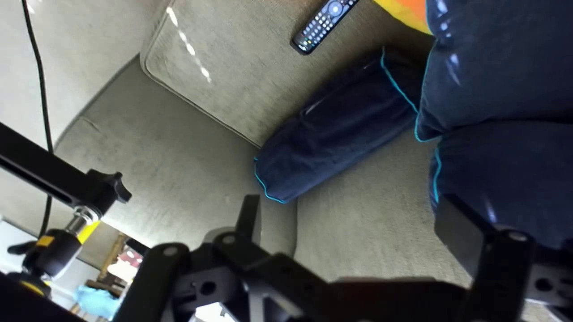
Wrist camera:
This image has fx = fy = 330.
Estimate how far from the lens the black remote control at (x=322, y=26) is. Answer in millimeters. A rough figure will do. Don't use digits.
six hundred forty-five millimetres

What is the distance between the camera and the spot at (x=330, y=290)? Answer in millimeters. A rough figure will do. Don't use digits.
eighty-four millimetres

depth of the spot at (x=83, y=146)
Answer in millimeters. A rough figure will do. Don't use digits.
six hundred ninety-nine millimetres

Depth reading at the spot at (x=325, y=200)? Answer in millimeters. A rough figure will do. Don't use digits.
seven hundred eighty-five millimetres

camera to the spot at (x=125, y=95) distance pls
Answer in millimeters. A rough figure will do. Don't use digits.
seven hundred forty-five millimetres

Estimate how far the spot at (x=125, y=95) lies from the spot at (x=325, y=200) in the physical scene. Answer in millimeters. A rough figure will do. Don't use digits.
five hundred nineteen millimetres

